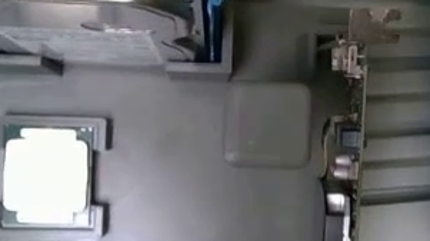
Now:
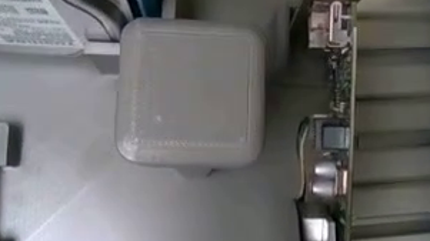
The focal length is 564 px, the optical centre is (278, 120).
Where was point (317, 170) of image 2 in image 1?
[337, 160]
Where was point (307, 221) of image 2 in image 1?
[329, 195]
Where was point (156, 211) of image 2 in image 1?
[213, 184]
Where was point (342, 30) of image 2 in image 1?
[357, 65]
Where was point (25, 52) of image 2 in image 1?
[116, 64]
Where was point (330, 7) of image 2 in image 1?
[348, 49]
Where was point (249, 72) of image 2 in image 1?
[302, 115]
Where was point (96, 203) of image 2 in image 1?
[169, 177]
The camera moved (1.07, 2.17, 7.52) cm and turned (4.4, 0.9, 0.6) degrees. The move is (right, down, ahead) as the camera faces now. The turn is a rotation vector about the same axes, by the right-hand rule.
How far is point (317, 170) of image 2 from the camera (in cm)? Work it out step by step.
In image 1: (337, 160)
Lens distortion: small
Corrected for the turn = (337, 160) rotated by (-4.4, -0.9, -0.6) degrees = (329, 203)
Disparity in y = 203 - 170 = 33 px
Pixels from centre = 203 - 120 = 83 px
Depth = (focal length · move down - pixels from centre · move ahead) / disparity = (564 · 2.17 - 83 · 7.52) / 33 = (1223.88 - 624.16) / 33 = 599.72 / 33 = 18.2 cm
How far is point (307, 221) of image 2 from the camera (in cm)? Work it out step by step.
In image 1: (329, 195)
Lens distortion: small
Corrected for the turn = (329, 195) rotated by (-4.4, -0.9, -0.6) degrees = (322, 239)
Disparity in y = 239 - 221 = 18 px
Pixels from centre = 239 - 120 = 119 px
Depth = (focal length · move down - pixels from centre · move ahead) / disparity = (564 · 2.17 - 119 · 7.52) / 18 = (1223.88 - 894.88) / 18 = 329 / 18 = 18.3 cm
